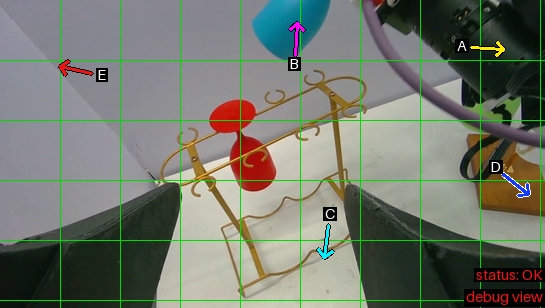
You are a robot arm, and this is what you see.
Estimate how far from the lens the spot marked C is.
59.7 cm.
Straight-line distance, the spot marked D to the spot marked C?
44.0 cm.
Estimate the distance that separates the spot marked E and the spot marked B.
52.4 cm.
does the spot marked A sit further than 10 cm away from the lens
Yes.
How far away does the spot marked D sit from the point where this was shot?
56.7 cm.
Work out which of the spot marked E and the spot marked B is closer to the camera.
The spot marked B.
